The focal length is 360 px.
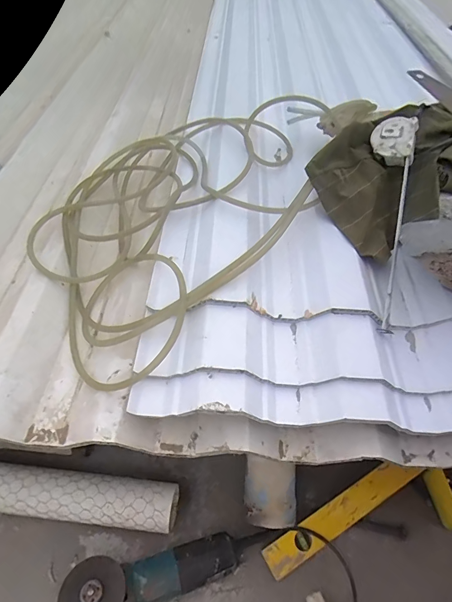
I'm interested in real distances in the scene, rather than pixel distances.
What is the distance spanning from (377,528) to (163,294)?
0.57 metres

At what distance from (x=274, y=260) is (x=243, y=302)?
0.11m

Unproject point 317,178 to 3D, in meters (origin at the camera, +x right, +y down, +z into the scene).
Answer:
(0.142, -0.190, 0.551)

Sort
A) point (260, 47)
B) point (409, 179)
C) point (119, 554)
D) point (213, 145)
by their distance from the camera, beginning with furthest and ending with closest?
point (260, 47), point (213, 145), point (119, 554), point (409, 179)

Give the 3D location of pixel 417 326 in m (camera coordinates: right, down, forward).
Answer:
(0.270, 0.035, 0.502)

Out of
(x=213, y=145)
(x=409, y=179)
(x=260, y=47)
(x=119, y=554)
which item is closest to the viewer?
(x=409, y=179)

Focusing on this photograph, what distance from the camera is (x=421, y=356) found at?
0.48m

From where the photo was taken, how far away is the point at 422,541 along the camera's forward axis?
635 millimetres

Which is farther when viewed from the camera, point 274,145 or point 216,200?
point 274,145

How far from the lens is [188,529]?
0.63m

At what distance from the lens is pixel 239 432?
428 mm

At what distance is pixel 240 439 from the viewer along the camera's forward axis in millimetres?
423

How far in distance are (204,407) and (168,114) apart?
778 millimetres

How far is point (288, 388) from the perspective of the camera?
0.45 m

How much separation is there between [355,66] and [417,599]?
118.7cm

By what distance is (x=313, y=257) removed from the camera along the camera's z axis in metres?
0.55

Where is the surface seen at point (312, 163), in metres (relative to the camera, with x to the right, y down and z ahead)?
(0.135, -0.216, 0.559)

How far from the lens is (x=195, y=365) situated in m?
0.43

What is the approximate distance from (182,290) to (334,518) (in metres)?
0.49

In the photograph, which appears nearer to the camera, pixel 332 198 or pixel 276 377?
pixel 276 377

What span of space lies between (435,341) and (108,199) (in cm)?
59.6

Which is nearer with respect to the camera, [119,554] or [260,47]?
[119,554]

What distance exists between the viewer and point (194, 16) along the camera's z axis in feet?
4.31
